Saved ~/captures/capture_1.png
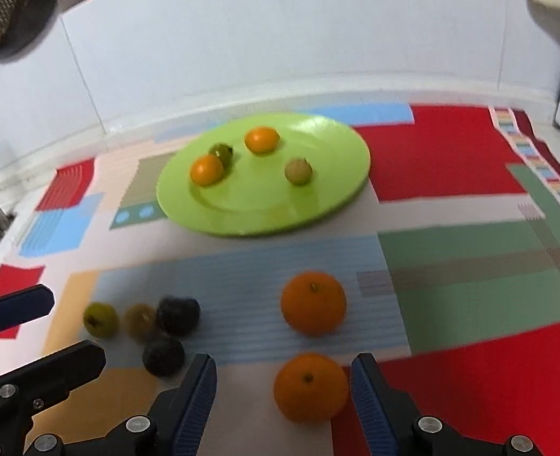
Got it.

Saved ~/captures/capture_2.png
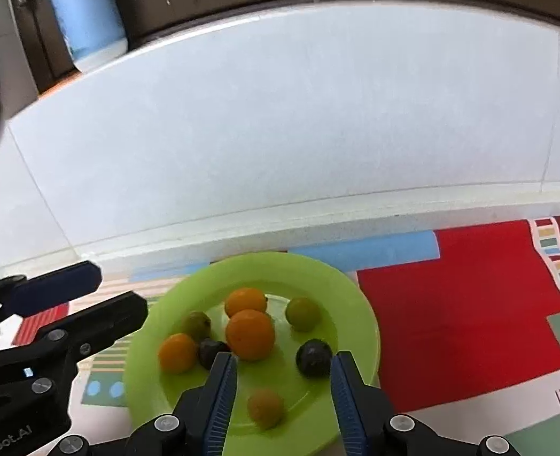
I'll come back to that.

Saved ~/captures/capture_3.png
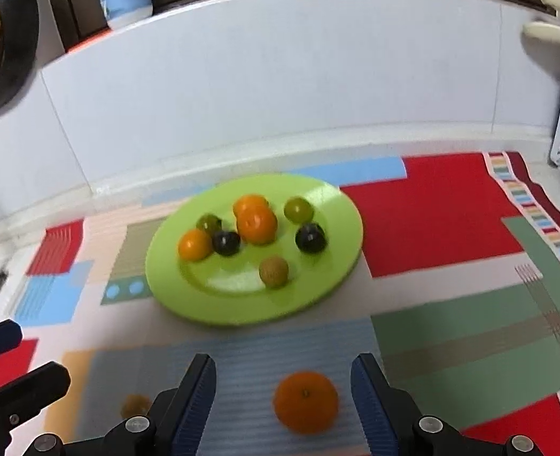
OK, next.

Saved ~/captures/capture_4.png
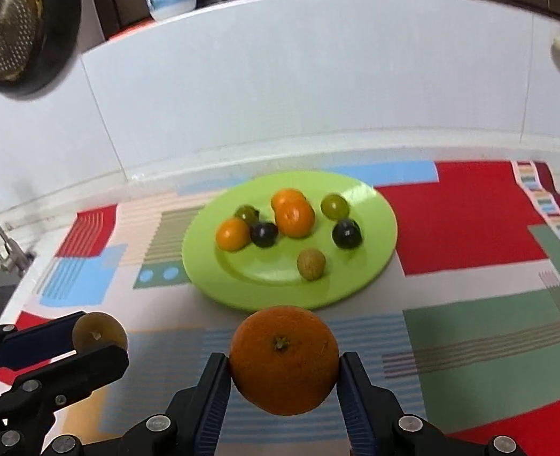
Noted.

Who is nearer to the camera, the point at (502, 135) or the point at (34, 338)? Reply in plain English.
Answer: The point at (34, 338) is the nearer one.
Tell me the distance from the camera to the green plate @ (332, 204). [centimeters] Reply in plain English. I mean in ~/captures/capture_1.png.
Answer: Its depth is about 27 centimetres.
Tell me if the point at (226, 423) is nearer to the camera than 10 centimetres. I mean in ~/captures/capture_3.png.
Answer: no
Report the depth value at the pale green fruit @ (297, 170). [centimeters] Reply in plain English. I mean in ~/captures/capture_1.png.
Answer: The depth is 30 centimetres.
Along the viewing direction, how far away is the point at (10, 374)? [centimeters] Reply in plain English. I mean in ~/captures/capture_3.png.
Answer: 24 centimetres.
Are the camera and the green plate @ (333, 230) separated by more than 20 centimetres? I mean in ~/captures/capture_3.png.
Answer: yes
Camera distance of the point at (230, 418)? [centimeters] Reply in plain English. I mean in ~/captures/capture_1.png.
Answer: Looks like 17 centimetres.
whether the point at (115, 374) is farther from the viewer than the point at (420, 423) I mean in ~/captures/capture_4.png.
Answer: yes
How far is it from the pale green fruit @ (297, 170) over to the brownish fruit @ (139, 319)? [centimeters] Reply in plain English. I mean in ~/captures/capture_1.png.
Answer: It comes to 19 centimetres.
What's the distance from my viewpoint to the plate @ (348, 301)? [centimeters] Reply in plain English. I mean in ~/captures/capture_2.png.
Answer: I'd say 27 centimetres.
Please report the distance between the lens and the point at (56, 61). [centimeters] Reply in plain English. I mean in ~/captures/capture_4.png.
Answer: Somewhere near 31 centimetres.
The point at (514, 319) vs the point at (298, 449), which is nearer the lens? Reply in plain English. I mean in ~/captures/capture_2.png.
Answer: The point at (298, 449) is in front.
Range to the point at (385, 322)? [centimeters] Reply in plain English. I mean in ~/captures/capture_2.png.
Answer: Its depth is about 26 centimetres.
